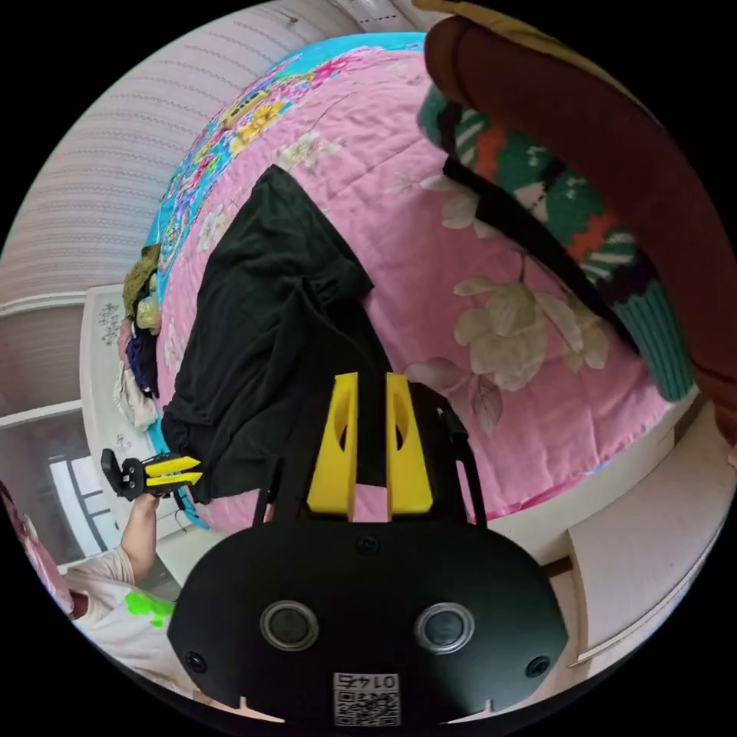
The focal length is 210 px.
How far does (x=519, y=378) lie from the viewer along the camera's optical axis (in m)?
0.16

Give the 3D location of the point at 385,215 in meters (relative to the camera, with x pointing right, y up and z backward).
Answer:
(0.015, 0.167, -0.187)

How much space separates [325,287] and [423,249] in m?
0.10

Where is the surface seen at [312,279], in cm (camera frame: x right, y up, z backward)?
(-6.0, 10.0, -20.5)

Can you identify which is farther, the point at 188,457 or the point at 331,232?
the point at 188,457

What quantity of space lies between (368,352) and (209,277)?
35.8cm

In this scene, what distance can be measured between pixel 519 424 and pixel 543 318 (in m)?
0.09

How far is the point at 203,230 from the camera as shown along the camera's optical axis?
0.35 meters

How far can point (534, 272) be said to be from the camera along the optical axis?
13.8cm

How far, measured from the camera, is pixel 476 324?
0.17 meters

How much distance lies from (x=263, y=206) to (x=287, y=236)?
96 mm

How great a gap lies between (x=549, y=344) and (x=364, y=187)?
0.25 m

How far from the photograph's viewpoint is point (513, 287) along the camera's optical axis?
148 mm

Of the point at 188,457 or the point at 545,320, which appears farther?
the point at 188,457

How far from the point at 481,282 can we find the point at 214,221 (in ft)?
1.76

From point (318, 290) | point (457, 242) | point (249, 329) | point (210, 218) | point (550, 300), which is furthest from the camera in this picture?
point (210, 218)

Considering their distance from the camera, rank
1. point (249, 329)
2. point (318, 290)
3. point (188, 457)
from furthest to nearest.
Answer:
point (188, 457), point (249, 329), point (318, 290)

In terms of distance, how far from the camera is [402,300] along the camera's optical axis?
0.19 m

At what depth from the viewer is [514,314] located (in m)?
0.15

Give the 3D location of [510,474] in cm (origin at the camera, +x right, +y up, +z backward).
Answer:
(13.8, -9.5, -17.2)

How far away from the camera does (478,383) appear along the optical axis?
0.17 m

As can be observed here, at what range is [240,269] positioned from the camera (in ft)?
0.92

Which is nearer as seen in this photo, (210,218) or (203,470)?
(210,218)
